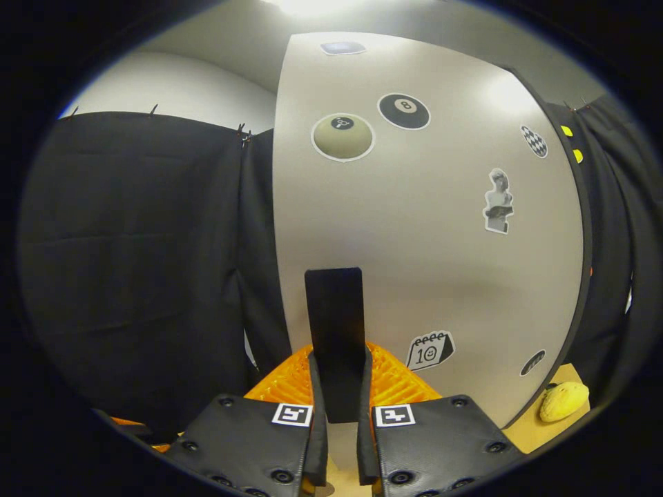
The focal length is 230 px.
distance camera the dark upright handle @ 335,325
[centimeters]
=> 12.2 cm
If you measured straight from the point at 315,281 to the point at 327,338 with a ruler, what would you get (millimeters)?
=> 41 mm
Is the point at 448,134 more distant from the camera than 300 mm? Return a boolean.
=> false
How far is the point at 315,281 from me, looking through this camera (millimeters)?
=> 122 mm
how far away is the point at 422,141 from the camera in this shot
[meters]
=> 0.150 m
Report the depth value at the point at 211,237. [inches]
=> 23.7 in
